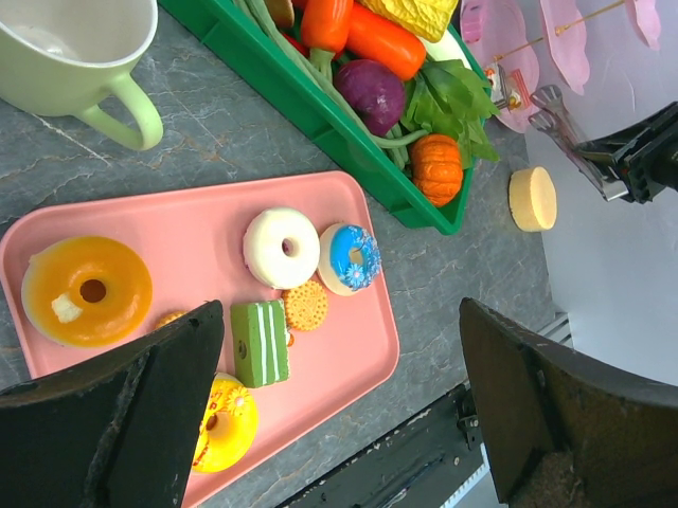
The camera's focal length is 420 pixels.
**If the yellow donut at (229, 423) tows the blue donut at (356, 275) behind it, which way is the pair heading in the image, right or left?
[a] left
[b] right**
[a] left

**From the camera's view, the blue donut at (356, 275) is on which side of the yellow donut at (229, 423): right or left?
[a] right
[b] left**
[a] right

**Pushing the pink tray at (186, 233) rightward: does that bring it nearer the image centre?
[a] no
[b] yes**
[b] yes

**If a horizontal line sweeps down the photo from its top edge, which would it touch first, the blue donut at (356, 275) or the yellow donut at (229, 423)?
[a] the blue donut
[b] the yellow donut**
[a] the blue donut

